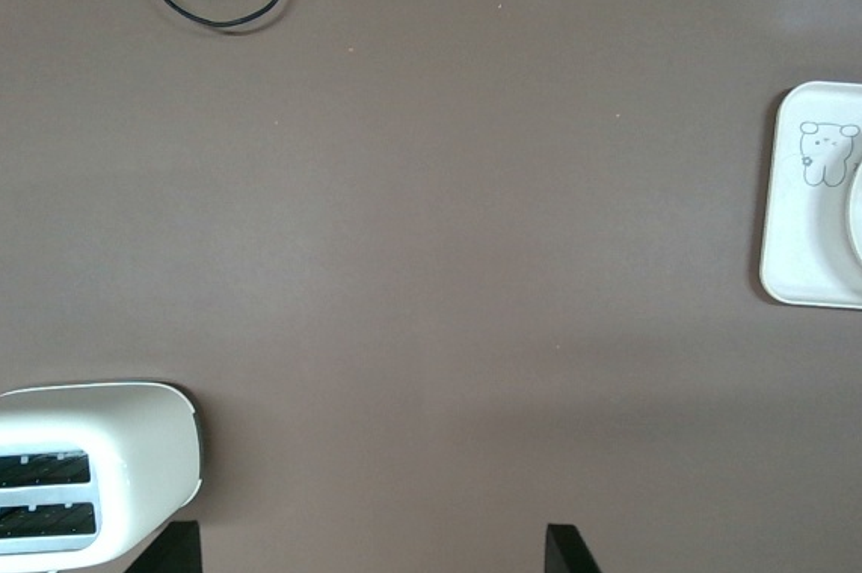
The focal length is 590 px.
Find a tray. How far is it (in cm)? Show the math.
Position in the image: (814, 257)
Edge pixels: (824, 82), (824, 306)
Apparent span = 306 - 82 = 224 px
True span ≈ 22.6 cm
Distance from the camera = focal length × true span / apparent span = 590 × 22.6 / 224 = 59.5 cm
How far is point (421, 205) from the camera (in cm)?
59.4
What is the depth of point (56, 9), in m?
0.579
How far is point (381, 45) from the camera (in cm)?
58.2
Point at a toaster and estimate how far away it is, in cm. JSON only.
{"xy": [58, 474], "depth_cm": 47.1}
